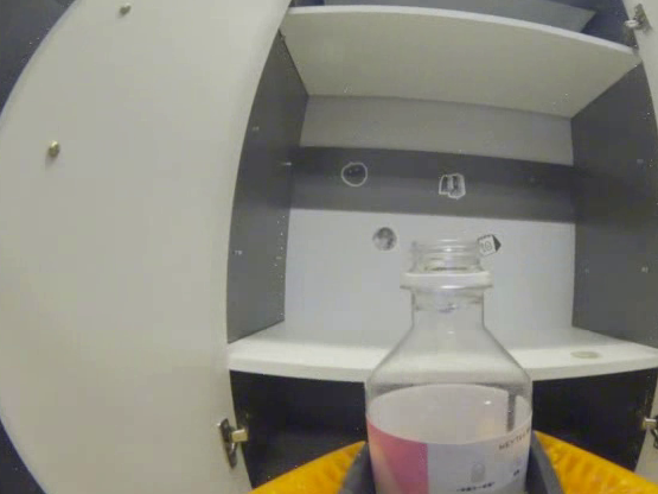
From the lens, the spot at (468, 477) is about ten centimetres away.
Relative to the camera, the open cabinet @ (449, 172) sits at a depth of sixty-one centimetres.
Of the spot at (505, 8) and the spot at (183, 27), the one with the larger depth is the spot at (505, 8).
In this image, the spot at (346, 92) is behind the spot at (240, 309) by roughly eighteen centimetres.
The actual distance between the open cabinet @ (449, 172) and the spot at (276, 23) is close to forty centimetres.
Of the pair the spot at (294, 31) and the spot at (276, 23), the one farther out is the spot at (294, 31).
